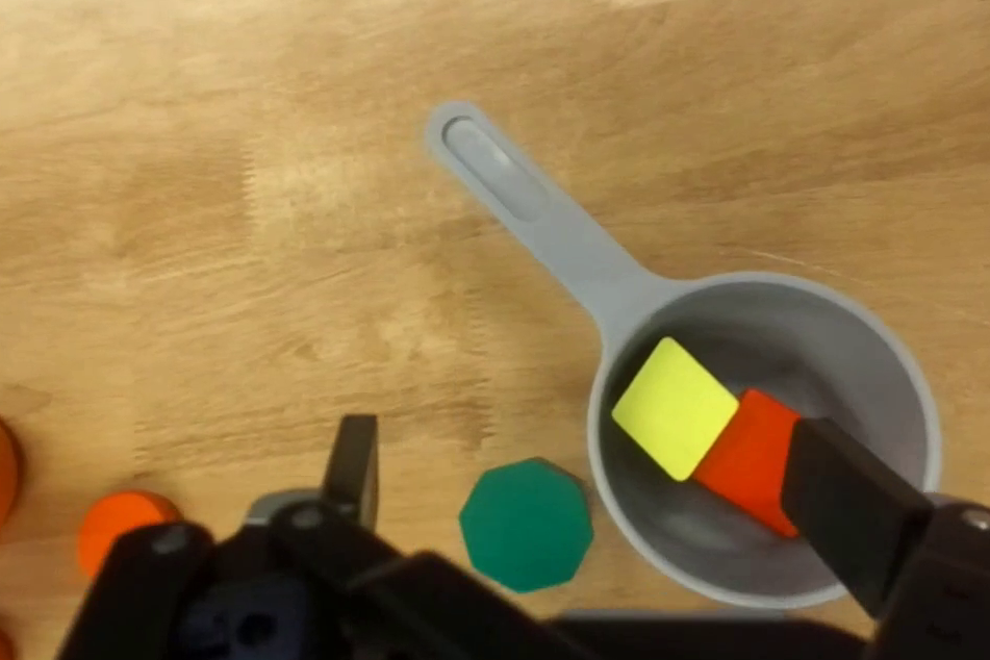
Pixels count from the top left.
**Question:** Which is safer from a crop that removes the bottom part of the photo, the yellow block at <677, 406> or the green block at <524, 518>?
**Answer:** the yellow block

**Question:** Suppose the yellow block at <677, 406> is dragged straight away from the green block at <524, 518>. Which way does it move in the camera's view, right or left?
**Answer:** right

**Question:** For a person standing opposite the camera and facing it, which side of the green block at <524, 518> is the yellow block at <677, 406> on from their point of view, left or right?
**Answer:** left

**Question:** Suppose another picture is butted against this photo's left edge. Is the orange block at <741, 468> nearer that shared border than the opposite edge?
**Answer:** no

